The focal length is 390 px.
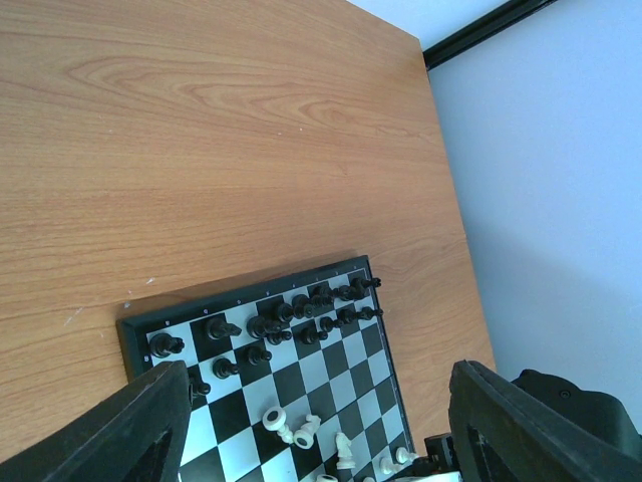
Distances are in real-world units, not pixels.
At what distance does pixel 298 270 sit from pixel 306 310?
5.5 cm

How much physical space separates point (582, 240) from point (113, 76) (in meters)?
0.699

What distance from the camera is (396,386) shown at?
45.5 cm

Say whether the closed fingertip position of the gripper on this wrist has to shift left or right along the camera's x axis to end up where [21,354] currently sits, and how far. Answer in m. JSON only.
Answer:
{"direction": "left", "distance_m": 0.182}

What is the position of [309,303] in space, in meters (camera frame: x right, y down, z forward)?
(-0.008, 0.058, 0.373)

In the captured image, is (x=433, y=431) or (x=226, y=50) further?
(x=433, y=431)

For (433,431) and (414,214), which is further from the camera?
(414,214)

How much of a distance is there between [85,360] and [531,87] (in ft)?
2.469

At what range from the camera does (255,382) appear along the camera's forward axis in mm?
327

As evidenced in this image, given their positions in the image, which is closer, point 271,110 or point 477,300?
point 271,110

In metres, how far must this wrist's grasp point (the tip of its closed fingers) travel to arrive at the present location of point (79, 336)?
0.232

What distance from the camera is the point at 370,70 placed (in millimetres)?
583

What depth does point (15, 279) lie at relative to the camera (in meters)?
0.243

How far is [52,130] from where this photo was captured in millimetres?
273

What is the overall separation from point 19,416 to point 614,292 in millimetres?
760

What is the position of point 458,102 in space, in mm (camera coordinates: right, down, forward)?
(276, -273, 760)

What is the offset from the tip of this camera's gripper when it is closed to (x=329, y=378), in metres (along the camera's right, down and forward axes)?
(0.011, 0.098, 0.290)

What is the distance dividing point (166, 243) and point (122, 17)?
7.67 inches

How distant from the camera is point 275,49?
44.7 cm

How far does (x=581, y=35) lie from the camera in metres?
0.618

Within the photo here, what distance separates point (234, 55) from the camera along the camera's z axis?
1.322ft

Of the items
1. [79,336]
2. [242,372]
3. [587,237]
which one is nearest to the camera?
[79,336]

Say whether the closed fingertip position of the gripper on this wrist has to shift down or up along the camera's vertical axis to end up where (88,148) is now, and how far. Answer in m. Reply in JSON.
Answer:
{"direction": "up", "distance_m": 0.105}

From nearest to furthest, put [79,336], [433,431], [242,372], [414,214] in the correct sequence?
[79,336], [242,372], [433,431], [414,214]

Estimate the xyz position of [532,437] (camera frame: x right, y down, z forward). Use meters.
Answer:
(0.033, 0.030, 0.059)

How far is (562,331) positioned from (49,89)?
77.9 centimetres

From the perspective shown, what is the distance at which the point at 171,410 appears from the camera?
0.084m
